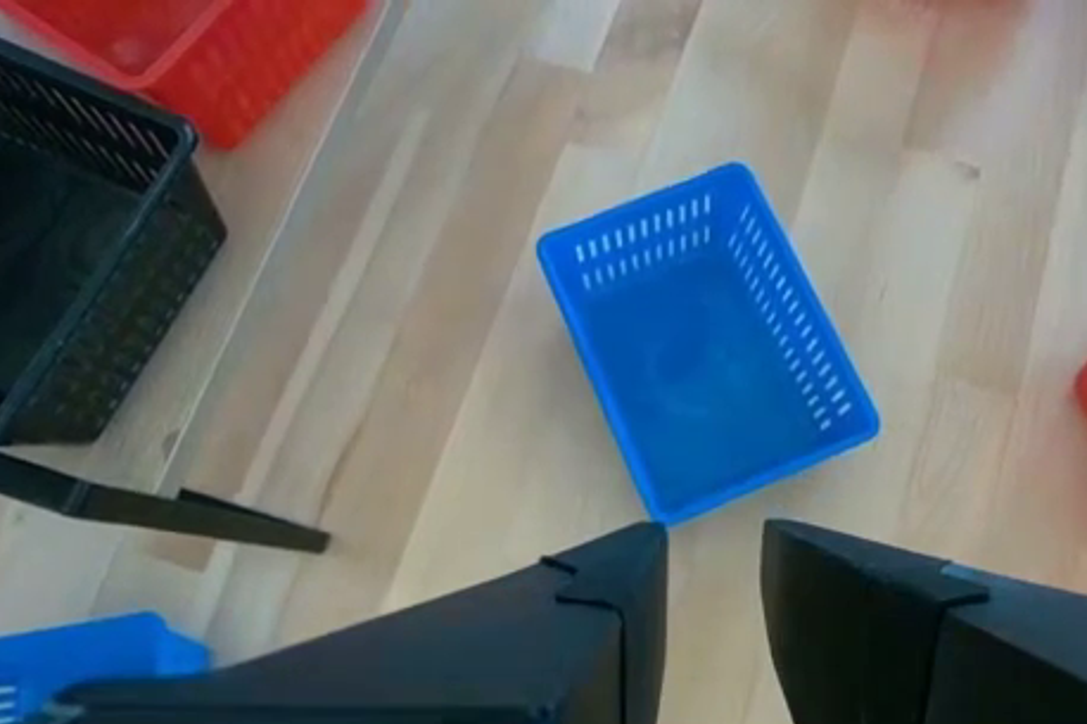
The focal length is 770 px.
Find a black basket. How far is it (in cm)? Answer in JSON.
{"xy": [48, 229], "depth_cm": 27.9}
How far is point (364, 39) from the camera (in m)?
0.318
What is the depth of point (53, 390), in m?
0.216
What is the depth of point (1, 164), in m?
0.285
